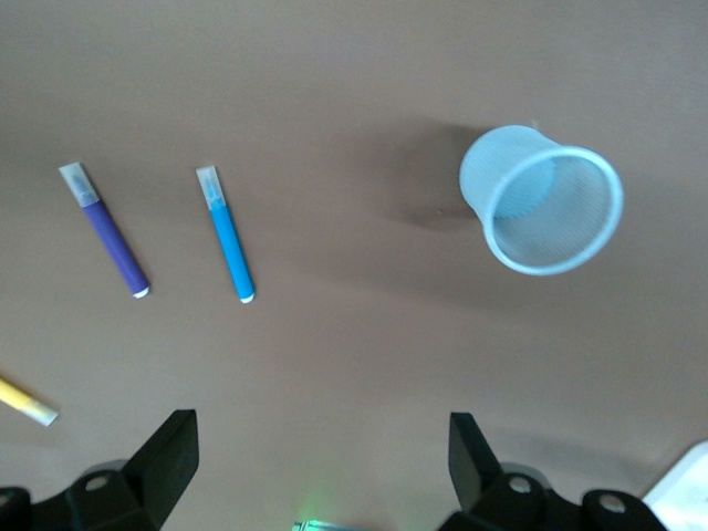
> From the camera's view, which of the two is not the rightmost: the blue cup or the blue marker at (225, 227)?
the blue marker
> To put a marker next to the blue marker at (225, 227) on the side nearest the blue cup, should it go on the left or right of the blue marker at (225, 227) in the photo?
right
